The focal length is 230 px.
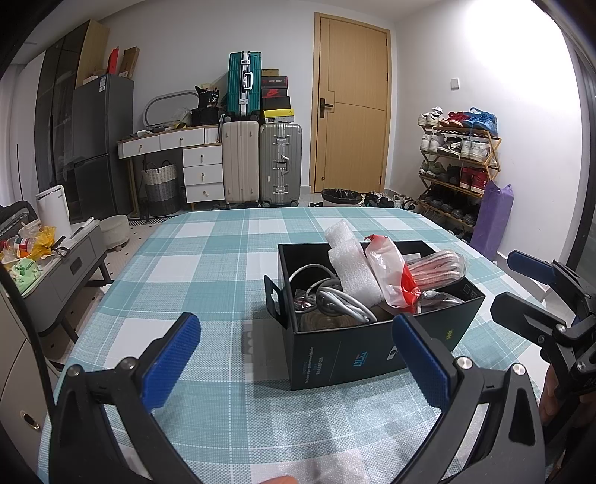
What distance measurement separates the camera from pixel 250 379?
6.49 inches

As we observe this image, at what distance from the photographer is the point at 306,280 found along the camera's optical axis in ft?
0.824

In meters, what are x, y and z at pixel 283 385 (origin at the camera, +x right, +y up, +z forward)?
(-0.011, -0.113, 0.162)

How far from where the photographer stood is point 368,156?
2378 mm

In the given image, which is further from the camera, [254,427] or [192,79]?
[192,79]

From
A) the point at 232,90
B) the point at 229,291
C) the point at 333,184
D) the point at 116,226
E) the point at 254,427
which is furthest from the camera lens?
the point at 333,184

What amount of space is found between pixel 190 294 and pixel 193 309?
0.030 metres

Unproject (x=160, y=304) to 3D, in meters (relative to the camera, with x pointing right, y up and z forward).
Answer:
(-0.164, -0.069, 0.234)

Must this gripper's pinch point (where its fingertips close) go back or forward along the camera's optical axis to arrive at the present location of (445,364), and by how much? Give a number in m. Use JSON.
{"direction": "back", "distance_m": 0.072}

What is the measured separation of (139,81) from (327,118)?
6.774 feet

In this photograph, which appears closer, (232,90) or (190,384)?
(190,384)

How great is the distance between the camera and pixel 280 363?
18.3 cm

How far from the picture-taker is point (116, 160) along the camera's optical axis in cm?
149.5

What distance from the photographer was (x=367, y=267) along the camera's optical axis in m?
0.154

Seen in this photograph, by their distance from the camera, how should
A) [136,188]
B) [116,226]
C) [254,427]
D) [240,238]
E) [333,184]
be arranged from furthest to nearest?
[333,184] > [136,188] > [116,226] > [240,238] > [254,427]

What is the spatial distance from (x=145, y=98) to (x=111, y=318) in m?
2.461

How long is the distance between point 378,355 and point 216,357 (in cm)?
13.9

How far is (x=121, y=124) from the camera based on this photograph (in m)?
1.455

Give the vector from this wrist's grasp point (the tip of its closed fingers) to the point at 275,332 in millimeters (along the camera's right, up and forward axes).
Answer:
(-21, -50, 86)

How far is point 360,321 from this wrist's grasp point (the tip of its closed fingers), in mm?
41

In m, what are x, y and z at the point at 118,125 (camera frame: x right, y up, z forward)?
(-1.659, 1.137, 1.408)

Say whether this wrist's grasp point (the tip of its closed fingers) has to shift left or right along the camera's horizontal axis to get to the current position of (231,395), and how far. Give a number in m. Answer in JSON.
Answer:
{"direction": "left", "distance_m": 0.052}

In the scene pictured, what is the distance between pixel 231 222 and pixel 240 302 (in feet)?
0.862

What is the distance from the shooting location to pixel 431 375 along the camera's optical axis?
0.202ft

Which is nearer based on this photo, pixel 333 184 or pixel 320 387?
pixel 320 387

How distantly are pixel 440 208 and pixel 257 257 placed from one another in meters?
1.629

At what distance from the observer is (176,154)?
1833mm
